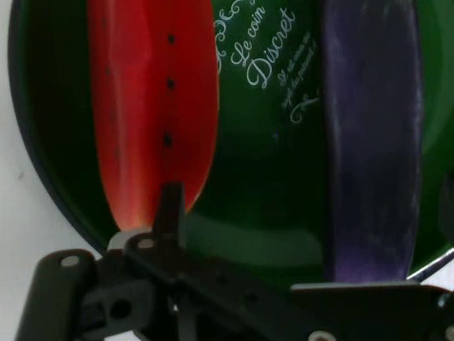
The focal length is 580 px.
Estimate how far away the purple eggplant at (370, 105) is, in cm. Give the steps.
True size ~ 3.7 cm
Edges: (324, 107), (421, 104)
Apparent size = sqrt((421 - 324)**2 + (107 - 104)**2) = 97 px
Distance from the camera = focal length * true size / apparent size = 580 * 3.7 / 97 = 22.1 cm
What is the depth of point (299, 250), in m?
0.265
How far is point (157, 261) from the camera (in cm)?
12.7
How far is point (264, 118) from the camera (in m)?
0.270
